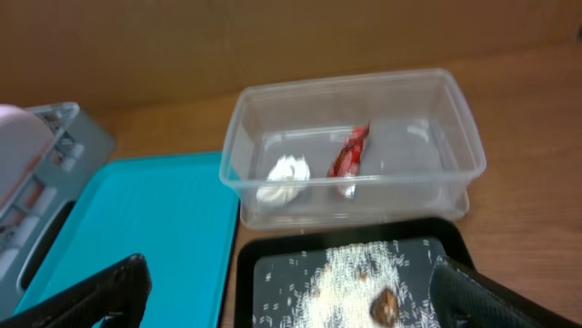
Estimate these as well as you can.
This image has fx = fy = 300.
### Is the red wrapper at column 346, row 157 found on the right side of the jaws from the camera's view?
Yes

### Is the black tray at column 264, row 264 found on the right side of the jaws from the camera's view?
No

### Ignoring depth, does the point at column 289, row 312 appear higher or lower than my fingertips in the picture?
Lower

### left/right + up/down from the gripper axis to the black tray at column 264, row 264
Left by 35 mm, down by 221 mm

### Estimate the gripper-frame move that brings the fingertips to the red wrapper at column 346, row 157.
Right by 89 mm, down by 112 mm, forward by 351 mm

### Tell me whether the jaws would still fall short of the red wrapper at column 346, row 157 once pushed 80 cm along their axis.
No

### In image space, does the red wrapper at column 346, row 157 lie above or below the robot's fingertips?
Above

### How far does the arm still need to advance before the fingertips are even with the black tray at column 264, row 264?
Around 235 mm

